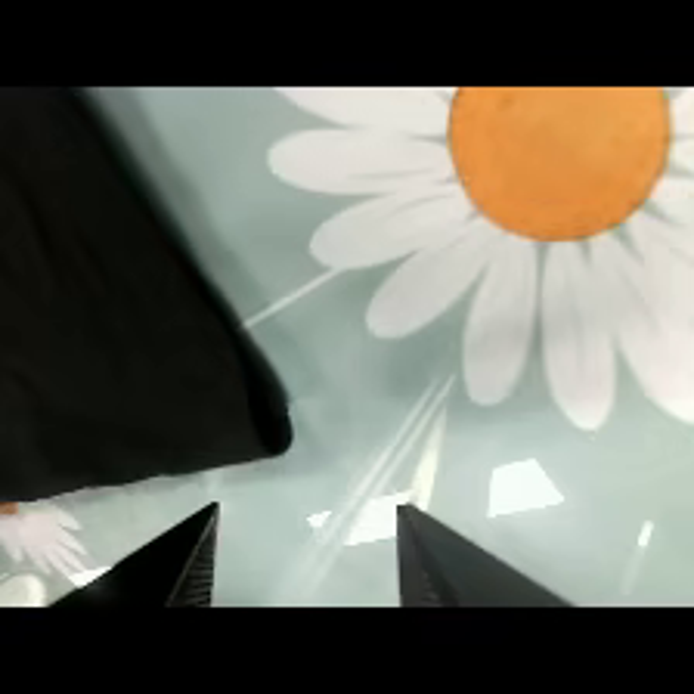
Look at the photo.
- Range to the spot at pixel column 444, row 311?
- ~6.9 in
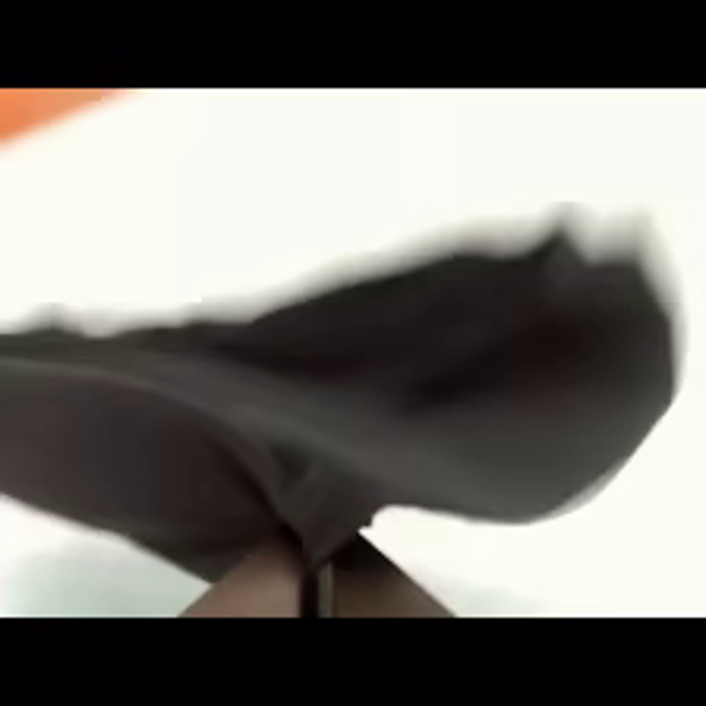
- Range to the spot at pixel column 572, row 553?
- ~17.3 in
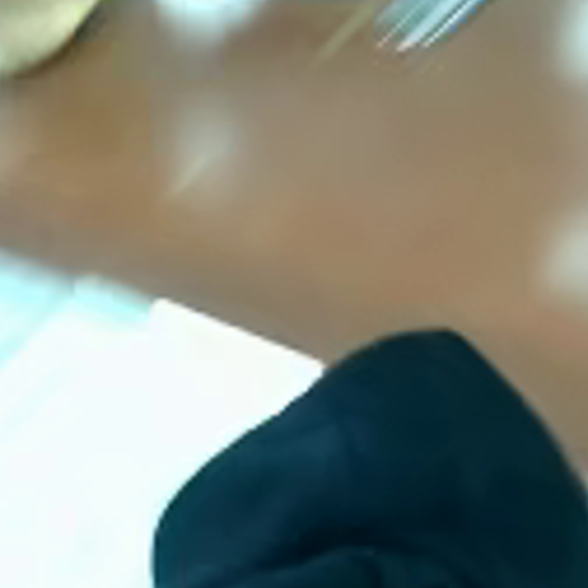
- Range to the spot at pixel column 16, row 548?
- ~30.9 in
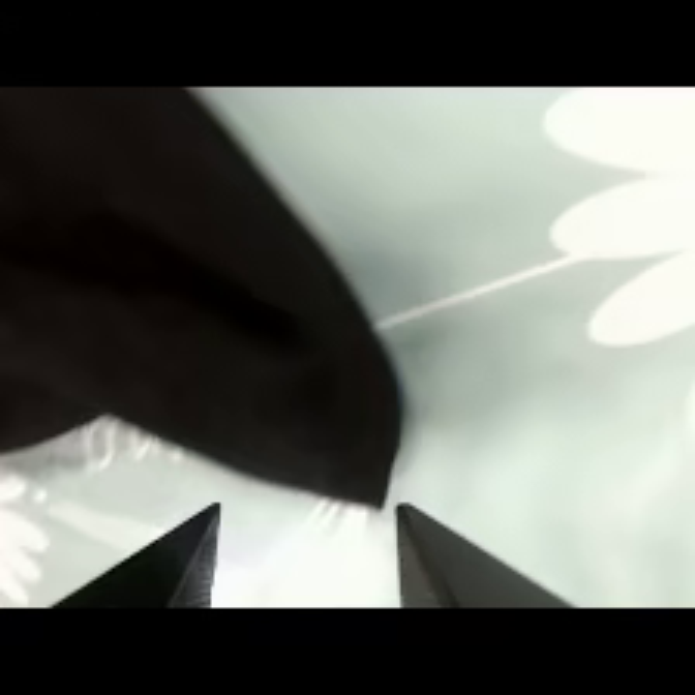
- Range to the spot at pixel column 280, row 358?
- ~7.7 in
